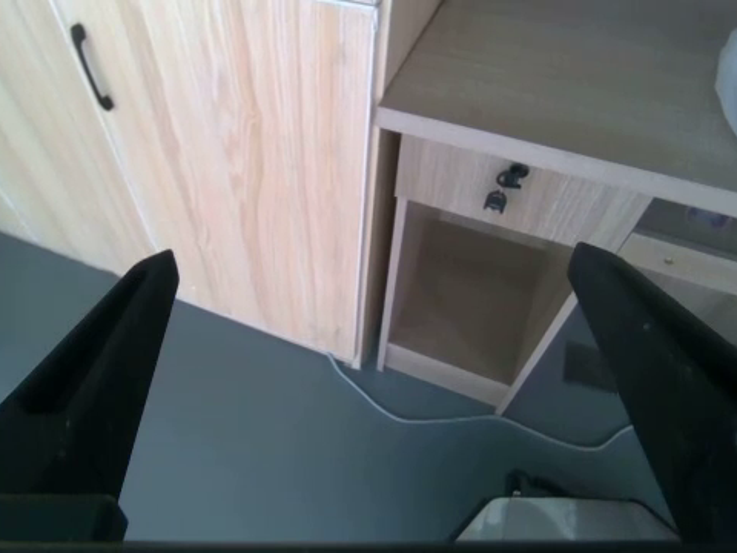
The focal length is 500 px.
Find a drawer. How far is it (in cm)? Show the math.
Pixel: (567, 209)
Edge pixels: (399, 163), (631, 227)
Apparent size = √((631 − 399)² + (227 − 163)²) = 241 px
Physical size ≈ 29.4 cm
Distance = focal length × physical size / apparent size = 500 × 29.4 / 241 = 61.0 cm
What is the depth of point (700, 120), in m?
0.580
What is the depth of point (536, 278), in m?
1.133
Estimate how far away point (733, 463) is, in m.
0.079
